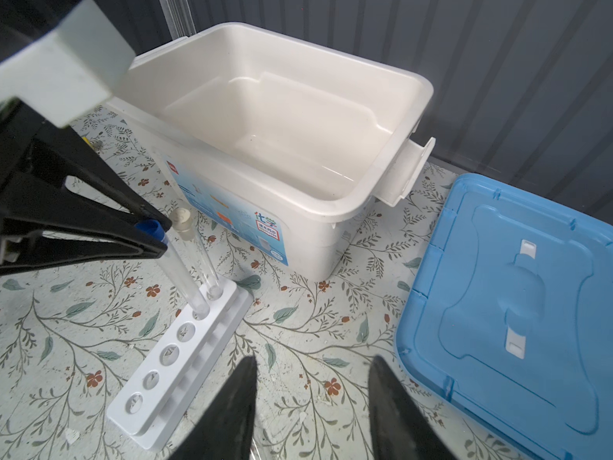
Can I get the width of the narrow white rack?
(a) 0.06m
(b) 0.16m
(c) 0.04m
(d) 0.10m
a
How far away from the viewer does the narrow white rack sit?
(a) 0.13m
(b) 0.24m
b
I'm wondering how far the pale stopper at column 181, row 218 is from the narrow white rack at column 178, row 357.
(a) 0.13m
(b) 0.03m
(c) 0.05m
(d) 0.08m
a
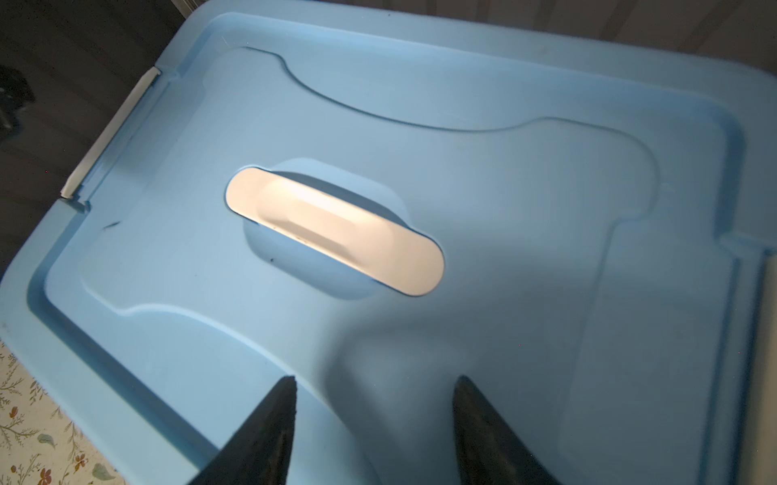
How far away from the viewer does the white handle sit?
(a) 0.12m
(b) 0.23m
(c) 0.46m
a
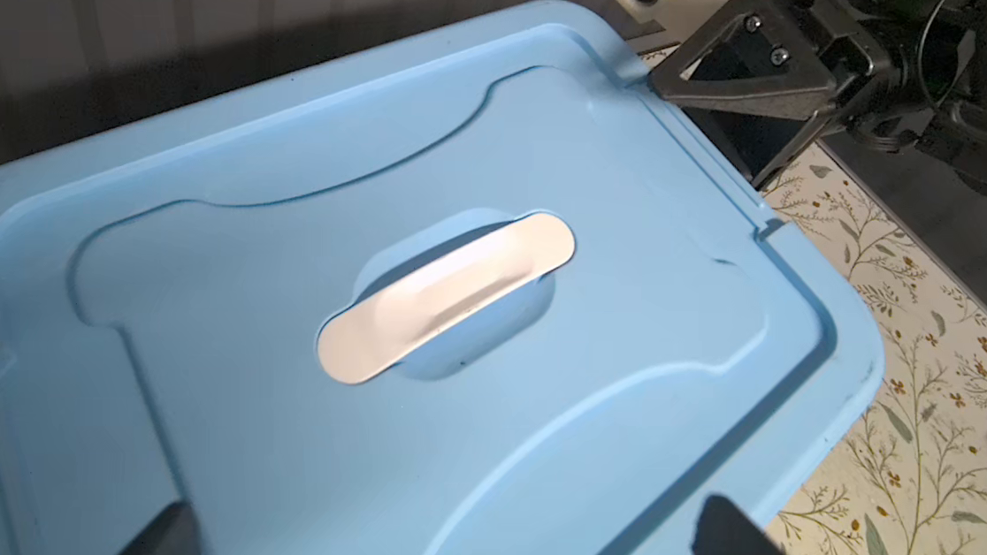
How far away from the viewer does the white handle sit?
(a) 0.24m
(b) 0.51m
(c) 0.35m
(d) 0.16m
a
